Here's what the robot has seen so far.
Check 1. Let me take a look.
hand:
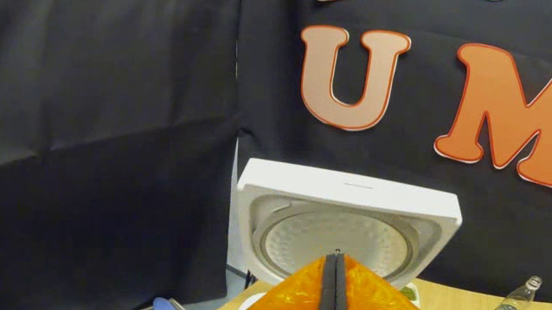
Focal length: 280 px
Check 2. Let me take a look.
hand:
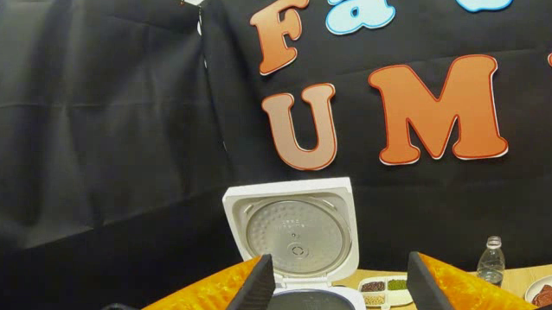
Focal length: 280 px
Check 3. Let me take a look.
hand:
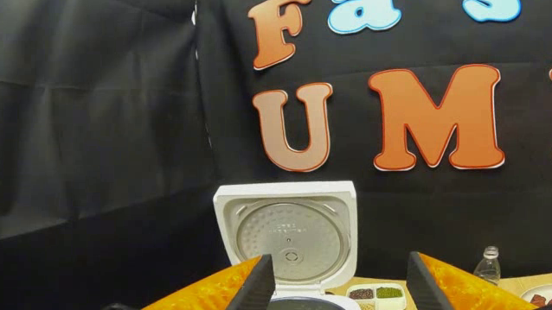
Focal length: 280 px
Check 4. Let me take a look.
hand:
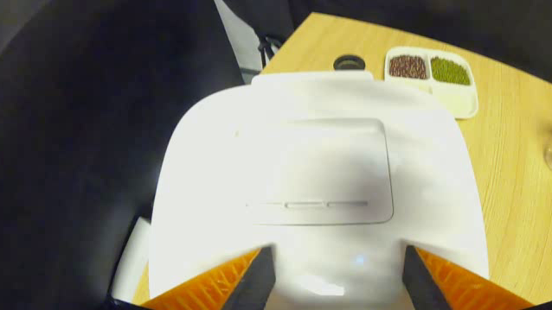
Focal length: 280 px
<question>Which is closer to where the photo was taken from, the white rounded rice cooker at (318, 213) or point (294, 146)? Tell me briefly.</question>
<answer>the white rounded rice cooker at (318, 213)</answer>
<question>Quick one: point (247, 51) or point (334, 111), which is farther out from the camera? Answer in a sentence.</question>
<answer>Point (247, 51) is the more distant one.</answer>
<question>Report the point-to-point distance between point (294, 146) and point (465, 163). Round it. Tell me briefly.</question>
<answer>0.12m or so.</answer>
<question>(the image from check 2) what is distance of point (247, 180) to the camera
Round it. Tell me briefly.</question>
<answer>1.18m, roughly.</answer>
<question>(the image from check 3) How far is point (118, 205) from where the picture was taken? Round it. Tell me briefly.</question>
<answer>About 0.71m from the camera.</answer>
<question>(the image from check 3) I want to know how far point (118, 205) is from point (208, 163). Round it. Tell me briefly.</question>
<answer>Straight line: 0.46m.</answer>
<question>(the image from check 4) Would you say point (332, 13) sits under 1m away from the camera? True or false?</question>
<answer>True.</answer>
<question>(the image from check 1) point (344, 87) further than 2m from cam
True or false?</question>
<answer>False.</answer>
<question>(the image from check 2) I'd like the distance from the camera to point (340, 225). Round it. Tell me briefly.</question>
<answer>Close to 0.47m.</answer>
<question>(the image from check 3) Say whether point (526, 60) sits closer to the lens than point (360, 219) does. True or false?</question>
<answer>True.</answer>
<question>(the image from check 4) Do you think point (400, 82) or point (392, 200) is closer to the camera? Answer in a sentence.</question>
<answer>Pretty sure it's point (392, 200).</answer>
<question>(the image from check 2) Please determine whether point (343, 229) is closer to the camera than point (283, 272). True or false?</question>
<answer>True.</answer>
